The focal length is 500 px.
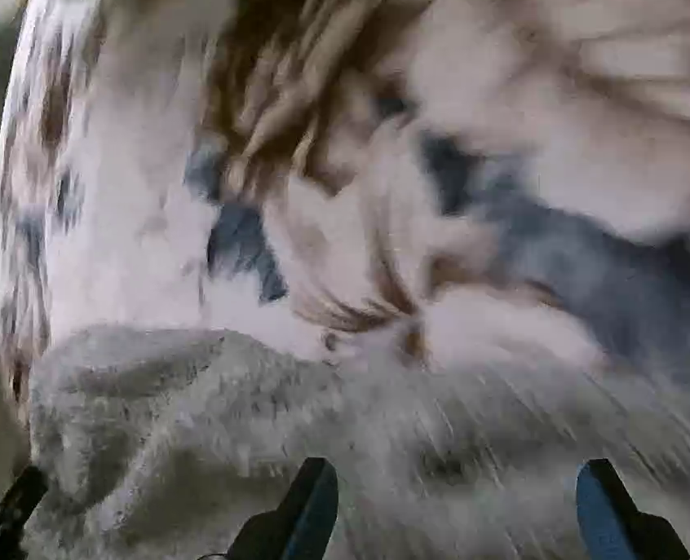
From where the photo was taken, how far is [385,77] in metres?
0.221

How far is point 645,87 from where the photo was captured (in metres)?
0.154

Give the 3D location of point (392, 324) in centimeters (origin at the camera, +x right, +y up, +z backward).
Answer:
(2.2, -2.0, -22.9)

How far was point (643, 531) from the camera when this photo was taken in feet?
0.247

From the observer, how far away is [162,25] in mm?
324

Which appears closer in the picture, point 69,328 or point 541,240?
point 541,240

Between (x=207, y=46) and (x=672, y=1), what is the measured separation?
26.5cm

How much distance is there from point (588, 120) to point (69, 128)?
46.8 centimetres

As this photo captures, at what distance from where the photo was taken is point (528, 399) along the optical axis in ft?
0.637

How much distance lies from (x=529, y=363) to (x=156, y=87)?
314 millimetres

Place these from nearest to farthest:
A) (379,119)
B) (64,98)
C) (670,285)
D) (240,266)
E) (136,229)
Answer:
(670,285) < (379,119) < (240,266) < (136,229) < (64,98)

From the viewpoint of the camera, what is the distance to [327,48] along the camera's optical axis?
0.785ft

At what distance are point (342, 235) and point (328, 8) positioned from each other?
12.2cm

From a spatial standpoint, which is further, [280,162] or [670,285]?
[280,162]

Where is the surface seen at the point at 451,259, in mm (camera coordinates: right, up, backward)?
(44, 9, -208)

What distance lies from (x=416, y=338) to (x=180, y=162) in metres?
0.201

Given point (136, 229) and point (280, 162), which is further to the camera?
point (136, 229)

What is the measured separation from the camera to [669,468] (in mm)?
155

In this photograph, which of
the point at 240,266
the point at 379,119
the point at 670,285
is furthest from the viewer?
the point at 240,266

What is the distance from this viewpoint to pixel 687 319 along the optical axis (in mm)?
151

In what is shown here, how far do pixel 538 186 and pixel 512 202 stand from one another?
1.3 cm

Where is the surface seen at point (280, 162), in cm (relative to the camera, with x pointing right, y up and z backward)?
(-3.6, 6.2, -26.3)

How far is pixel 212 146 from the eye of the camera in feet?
0.974
